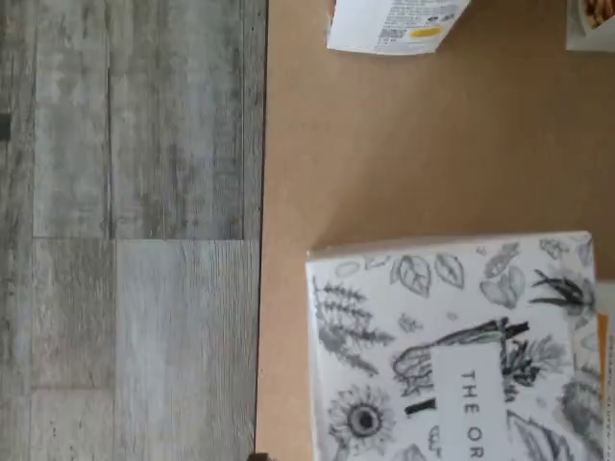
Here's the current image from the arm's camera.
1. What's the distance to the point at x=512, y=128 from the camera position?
About 31.2 centimeters from the camera.
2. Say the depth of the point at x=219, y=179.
That's 38.1 centimeters.
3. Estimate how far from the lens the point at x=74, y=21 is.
Looks like 37.8 centimeters.
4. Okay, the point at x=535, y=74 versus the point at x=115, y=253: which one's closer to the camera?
the point at x=535, y=74
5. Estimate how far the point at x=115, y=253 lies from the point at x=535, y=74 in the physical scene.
27.4 centimeters or so.
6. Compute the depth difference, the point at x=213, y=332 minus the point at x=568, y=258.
25.3 centimeters behind.
